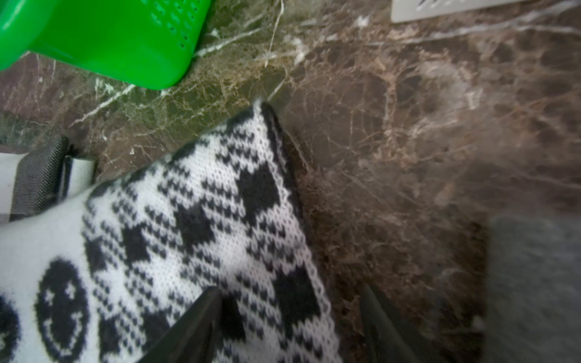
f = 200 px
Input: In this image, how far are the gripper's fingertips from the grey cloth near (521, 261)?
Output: 8.9 cm
